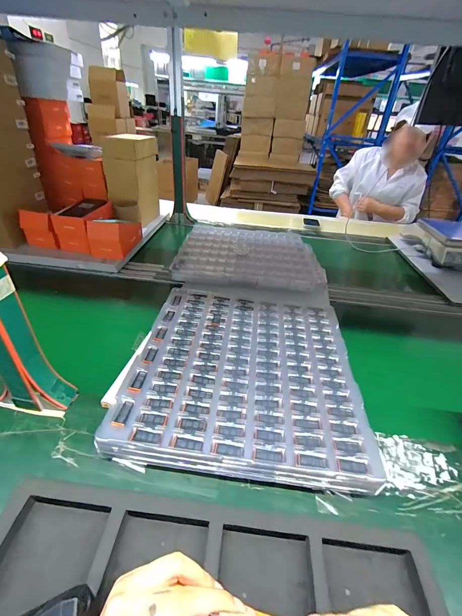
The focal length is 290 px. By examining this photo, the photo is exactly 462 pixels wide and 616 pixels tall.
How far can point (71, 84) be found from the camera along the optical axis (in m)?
0.957

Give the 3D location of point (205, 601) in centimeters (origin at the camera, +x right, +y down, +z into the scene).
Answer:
(-1.8, 20.4, 19.9)

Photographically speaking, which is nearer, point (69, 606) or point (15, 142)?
point (69, 606)

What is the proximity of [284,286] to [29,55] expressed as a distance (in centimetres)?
101.2

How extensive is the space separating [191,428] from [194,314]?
0.267 meters

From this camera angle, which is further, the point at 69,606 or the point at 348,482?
the point at 348,482

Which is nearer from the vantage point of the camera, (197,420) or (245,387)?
(197,420)

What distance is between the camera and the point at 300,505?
382 mm

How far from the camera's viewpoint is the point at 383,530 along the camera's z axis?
355 millimetres

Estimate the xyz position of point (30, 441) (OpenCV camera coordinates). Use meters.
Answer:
(-0.300, 0.200, 0.427)

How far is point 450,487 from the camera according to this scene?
0.420 meters

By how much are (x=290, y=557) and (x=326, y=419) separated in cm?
17.7

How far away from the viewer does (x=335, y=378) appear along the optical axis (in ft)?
1.680

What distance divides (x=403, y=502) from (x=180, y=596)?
1.144ft

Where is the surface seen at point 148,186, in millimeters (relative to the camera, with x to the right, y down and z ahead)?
(-317, -468, 1098)

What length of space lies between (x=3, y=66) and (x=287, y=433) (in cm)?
112.1

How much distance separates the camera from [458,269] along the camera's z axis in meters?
1.040

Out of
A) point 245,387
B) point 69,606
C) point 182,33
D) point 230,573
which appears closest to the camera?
point 69,606

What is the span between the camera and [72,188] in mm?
1022

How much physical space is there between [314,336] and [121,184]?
859 millimetres

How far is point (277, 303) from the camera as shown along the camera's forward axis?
2.238 feet

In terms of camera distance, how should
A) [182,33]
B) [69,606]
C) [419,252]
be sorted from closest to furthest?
[69,606] < [182,33] < [419,252]

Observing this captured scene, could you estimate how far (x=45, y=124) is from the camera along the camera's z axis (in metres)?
0.955
